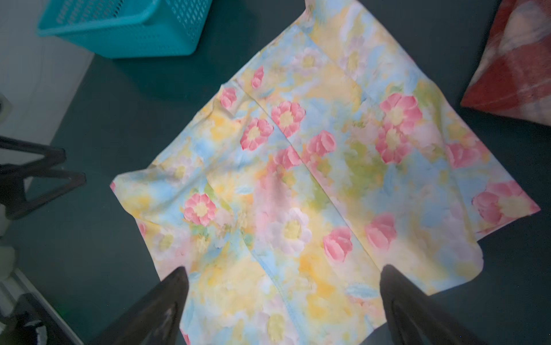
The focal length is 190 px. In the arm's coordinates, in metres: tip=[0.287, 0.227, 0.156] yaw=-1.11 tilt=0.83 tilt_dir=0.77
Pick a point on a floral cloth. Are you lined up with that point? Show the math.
Floral cloth: at (328, 174)
Spot straight below the gripper: (319, 253)
Gap right in the picture: about 0.017 m
Gap up in the picture: about 0.085 m
Picture right, in the arm's axes = (cos(yaw), sin(yaw)) = (cos(-1.11), sin(-1.11)) = (0.445, -0.896)
Picture up, in the arm's axes = (-sin(yaw), cos(yaw)) = (0.896, 0.445)
Move = gap right * picture right + gap up * picture up = 0.017 * (0.445, -0.896) + 0.085 * (0.896, 0.445) = (0.084, 0.023) m
Target = tip + move = (0.287, 0.227) + (0.084, 0.023) = (0.371, 0.250) m
Distance to move = sqrt(0.084^2 + 0.023^2) = 0.087 m
Lined up (within 0.02 m)? 0.087 >= 0.02, so no
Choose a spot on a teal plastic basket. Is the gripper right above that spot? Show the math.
Teal plastic basket: at (117, 28)
Spot straight below the gripper: (319, 253)
Gap right in the picture: about -0.295 m
Gap up in the picture: about 0.324 m
Picture right, in the arm's axes = (cos(yaw), sin(yaw)) = (cos(-1.11), sin(-1.11)) = (0.445, -0.896)
Picture up, in the arm's axes = (-sin(yaw), cos(yaw)) = (0.896, 0.445)
Move = gap right * picture right + gap up * picture up = -0.295 * (0.445, -0.896) + 0.324 * (0.896, 0.445) = (0.159, 0.408) m
Target = tip + move = (0.287, 0.227) + (0.159, 0.408) = (0.446, 0.635) m
Distance to move = sqrt(0.159^2 + 0.408^2) = 0.438 m
Lined up (within 0.02 m)? 0.438 >= 0.02, so no
